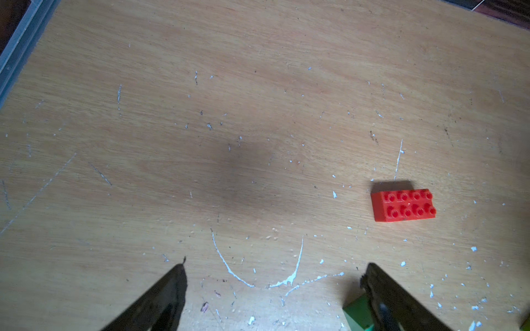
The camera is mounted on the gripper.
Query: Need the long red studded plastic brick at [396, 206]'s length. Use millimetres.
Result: 68
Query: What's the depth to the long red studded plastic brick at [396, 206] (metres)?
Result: 0.21
